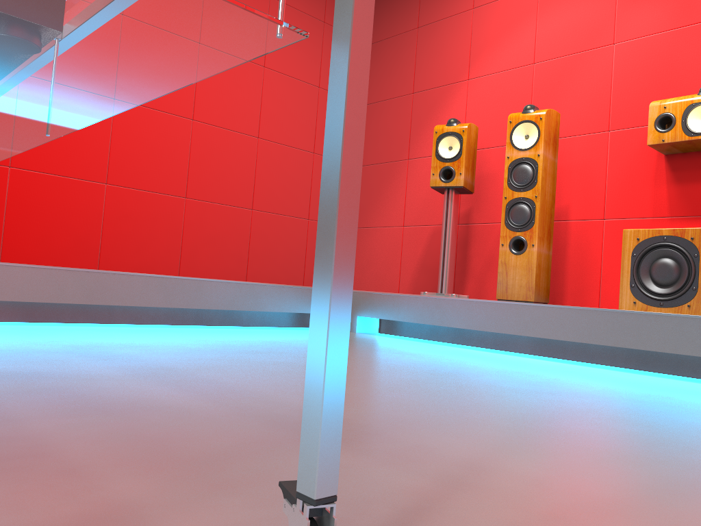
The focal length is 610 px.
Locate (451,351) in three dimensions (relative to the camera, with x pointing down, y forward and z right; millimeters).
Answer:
(413, 2827, 470)

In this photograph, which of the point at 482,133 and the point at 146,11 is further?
the point at 482,133

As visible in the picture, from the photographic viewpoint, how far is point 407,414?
1.25m

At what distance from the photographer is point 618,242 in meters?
3.32

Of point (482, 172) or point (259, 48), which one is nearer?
point (259, 48)

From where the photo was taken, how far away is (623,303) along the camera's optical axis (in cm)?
267

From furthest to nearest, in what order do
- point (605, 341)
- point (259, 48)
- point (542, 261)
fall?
point (542, 261) → point (605, 341) → point (259, 48)

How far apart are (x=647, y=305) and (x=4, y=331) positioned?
257 cm

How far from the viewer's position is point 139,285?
2804 millimetres

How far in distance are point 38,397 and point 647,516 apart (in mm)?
1030

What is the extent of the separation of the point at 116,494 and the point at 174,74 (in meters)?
0.48

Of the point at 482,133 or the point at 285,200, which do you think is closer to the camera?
the point at 482,133

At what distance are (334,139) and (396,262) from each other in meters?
4.02

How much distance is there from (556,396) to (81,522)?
1.35m

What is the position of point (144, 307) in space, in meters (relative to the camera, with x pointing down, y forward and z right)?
(0.22, 3.03, -1.03)

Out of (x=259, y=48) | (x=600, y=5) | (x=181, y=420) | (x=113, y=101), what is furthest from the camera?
(x=600, y=5)

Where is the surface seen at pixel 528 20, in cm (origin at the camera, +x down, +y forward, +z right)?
(-154, 386, 113)

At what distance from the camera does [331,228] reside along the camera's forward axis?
0.50 m

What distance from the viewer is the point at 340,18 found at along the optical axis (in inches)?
20.2

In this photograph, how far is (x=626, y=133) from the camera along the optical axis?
3.34 metres

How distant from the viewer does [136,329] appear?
2714 millimetres

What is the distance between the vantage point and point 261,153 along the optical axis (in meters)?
4.21

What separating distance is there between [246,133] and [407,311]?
5.68 feet
